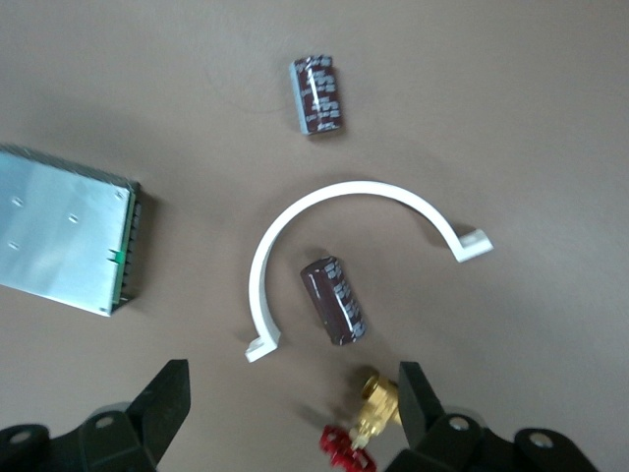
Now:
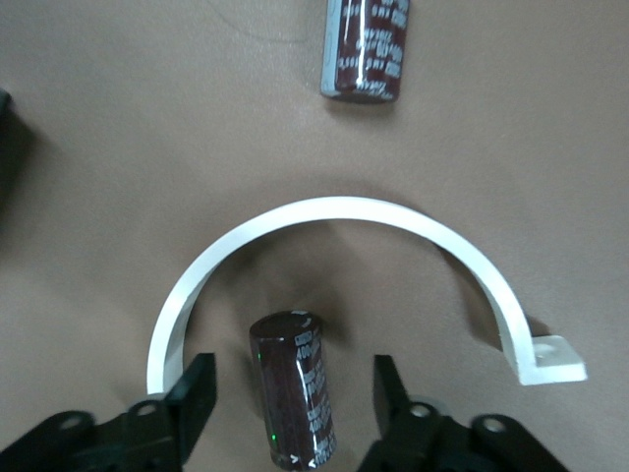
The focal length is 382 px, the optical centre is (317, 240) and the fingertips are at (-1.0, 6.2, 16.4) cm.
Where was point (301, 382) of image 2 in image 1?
[334, 291]
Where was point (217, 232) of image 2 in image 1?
[268, 224]
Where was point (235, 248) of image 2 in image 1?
[281, 228]
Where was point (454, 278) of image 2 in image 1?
[409, 214]
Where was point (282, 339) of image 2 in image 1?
[318, 270]
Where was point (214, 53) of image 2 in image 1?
[240, 128]
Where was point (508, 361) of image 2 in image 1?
[450, 252]
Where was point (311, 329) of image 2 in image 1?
[333, 262]
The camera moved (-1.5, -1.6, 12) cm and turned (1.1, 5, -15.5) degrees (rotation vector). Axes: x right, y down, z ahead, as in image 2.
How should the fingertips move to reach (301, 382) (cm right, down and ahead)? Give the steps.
In image 1: (334, 291)
Lens distortion: small
Corrected for the turn = (334, 291) rotated by (-1.1, -5, 15.5) degrees = (286, 297)
Disparity in y = 297 - 382 = -85 px
Pixels from centre = 297 - 240 = 57 px
Depth = (focal length * move down - pixels from centre * move ahead) / disparity = (382 * (-1.6) - 57 * 12) / (-85) = (-611.2 - 684) / (-85) = -1295.2 / (-85) = 15.2 cm
Right of the camera = (x - centre x) * depth / focal length = (301 - 317) * 15.2 / 382 = -0.6 cm
Down from the camera = (y - centre y) * depth / focal length = (382 - 240) * 15.2 / 382 = 5.7 cm
From the fingertips = (right, down, depth) - fingertips = (-0.6, 5.7, 15.2) - (-1.0, 6.2, 16.4) = (0.4, -0.5, -1.2) cm
Between the fingers? yes
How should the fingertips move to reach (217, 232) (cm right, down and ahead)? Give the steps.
In image 1: (268, 224)
Lens distortion: small
Corrected for the turn = (268, 224) rotated by (-1.1, -5, 15.5) degrees = (239, 214)
Disparity in x = 239 - 217 = 22 px
Pixels from centre = 239 - 317 = -78 px
Depth = (focal length * move right - pixels from centre * move ahead) / disparity = (382 * (-1.5) - (-78) * 12) / 22 = (-573 - (-936)) / 22 = 363 / 22 = 16.5 cm
Right of the camera = (x - centre x) * depth / focal length = (217 - 317) * 16.5 / 382 = -4.3 cm
Down from the camera = (y - centre y) * depth / focal length = (232 - 240) * 16.5 / 382 = -0.3 cm
From the fingertips = (right, down, depth) - fingertips = (-4.3, -0.3, 16.5) - (-1.0, 6.2, 16.4) = (-3.3, -6.5, 0.1) cm
Between the fingers? no
